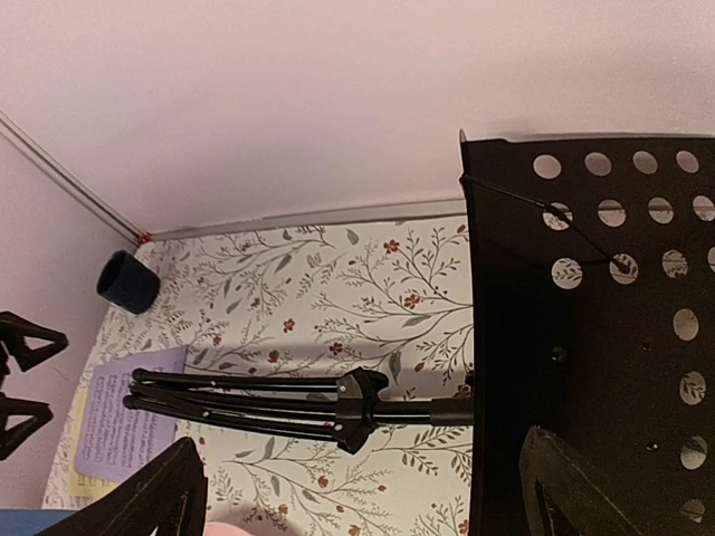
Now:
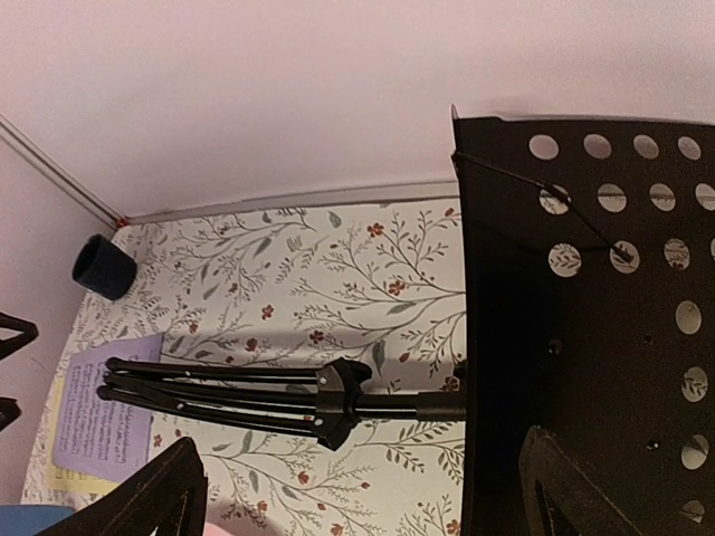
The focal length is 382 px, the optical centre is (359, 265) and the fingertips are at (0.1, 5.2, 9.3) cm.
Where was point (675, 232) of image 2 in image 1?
[672, 244]
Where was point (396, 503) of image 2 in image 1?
[411, 504]
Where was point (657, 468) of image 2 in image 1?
[656, 468]
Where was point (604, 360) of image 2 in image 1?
[605, 366]
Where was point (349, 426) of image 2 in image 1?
[367, 431]
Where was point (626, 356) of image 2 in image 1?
[625, 362]
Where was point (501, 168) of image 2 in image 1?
[504, 189]
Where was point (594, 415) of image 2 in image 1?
[597, 419]
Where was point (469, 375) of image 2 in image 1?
[475, 382]
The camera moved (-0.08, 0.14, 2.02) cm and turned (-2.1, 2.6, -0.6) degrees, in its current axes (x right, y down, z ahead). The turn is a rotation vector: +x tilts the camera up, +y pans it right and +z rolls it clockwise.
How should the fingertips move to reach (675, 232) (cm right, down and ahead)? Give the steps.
In image 1: (672, 244)
Lens distortion: too large to triangulate
Depth ~ 19.5 cm
Right of the camera ~ 21.3 cm
Down from the camera ~ -2.2 cm
Offset = (right, down, depth) - fingertips = (21.3, -2.2, 19.5) - (0.1, 5.2, 9.3) = (21.2, -7.4, 10.2) cm
Between the fingers? no
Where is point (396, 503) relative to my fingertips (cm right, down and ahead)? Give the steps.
In image 1: (411, 504)
Lens distortion: too large to triangulate
Depth ~ 25.5 cm
Right of the camera ~ 2.8 cm
Down from the camera ~ 18.4 cm
Offset = (right, down, depth) - fingertips = (2.8, 18.4, 25.5) - (0.1, 5.2, 9.3) = (2.7, 13.2, 16.2) cm
Between the fingers? no
